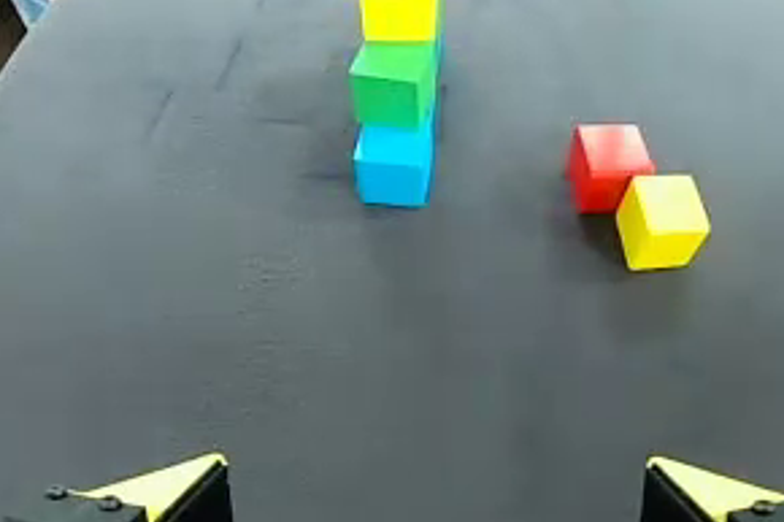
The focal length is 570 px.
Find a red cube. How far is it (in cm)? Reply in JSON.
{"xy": [609, 152], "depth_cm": 24.1}
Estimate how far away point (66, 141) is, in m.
0.292
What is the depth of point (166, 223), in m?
0.260
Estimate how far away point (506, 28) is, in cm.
33.1
